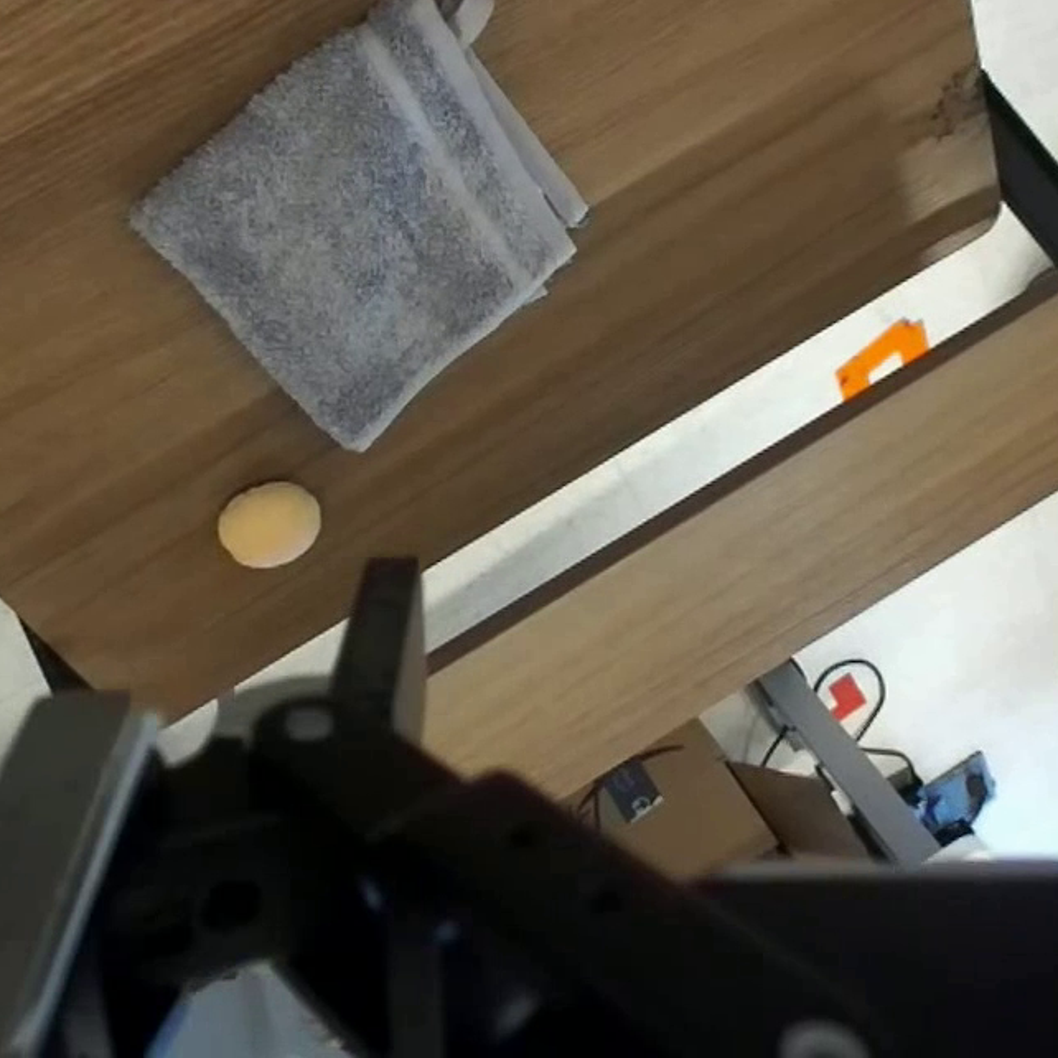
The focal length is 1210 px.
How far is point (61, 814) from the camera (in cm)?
9.8
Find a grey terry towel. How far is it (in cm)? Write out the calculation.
Location: (365, 220)
Edge pixels: (238, 336), (505, 98)
Apparent size = √((505 − 238)² + (336 − 98)²) = 358 px
Real size ≈ 17.5 cm
Distance from the camera = focal length × real size / apparent size = 1210 × 17.5 / 358 = 59.1 cm
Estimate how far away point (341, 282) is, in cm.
60.5
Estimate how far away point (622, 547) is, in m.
0.617
